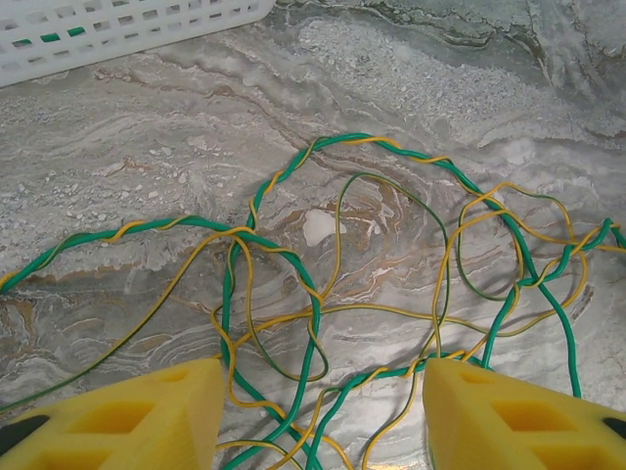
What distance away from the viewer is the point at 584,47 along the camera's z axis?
26.4 centimetres

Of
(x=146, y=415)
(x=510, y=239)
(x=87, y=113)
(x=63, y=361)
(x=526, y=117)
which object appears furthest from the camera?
(x=526, y=117)

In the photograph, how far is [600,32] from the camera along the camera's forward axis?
0.890 feet

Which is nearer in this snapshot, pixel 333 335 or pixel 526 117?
pixel 333 335

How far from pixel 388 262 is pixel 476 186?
71mm

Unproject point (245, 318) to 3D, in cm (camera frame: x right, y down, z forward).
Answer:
(-3.3, 3.7, 17.3)

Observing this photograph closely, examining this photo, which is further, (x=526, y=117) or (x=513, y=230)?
(x=526, y=117)

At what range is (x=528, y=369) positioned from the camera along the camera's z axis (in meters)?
0.189

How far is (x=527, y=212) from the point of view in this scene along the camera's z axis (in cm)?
21.6

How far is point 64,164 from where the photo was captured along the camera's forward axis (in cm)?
17.9

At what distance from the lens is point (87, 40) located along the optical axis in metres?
0.170

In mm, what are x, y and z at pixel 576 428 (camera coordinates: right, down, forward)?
(41, 31, 61)

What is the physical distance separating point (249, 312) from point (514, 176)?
0.169 metres

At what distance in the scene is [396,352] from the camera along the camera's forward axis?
0.593 feet

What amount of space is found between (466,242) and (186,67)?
0.581 feet

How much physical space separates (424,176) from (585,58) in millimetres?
162

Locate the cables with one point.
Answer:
(323, 294)

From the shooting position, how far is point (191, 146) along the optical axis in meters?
0.193
